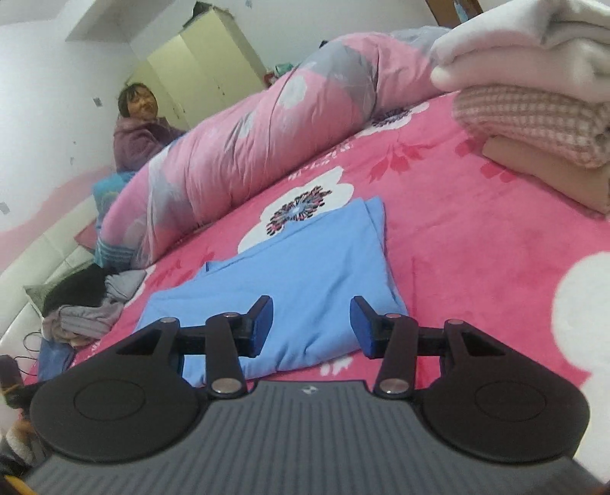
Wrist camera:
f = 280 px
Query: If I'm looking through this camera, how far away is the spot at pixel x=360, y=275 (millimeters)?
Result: 286 mm
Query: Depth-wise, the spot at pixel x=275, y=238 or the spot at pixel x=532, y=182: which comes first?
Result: the spot at pixel x=532, y=182
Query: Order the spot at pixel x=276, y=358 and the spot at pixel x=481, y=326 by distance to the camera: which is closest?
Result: the spot at pixel x=481, y=326
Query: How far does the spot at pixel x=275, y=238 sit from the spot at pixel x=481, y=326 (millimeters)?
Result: 359 mm
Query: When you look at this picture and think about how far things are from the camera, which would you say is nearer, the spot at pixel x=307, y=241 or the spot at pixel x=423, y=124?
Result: the spot at pixel x=307, y=241
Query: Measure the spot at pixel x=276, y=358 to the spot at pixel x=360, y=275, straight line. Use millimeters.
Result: 118 mm
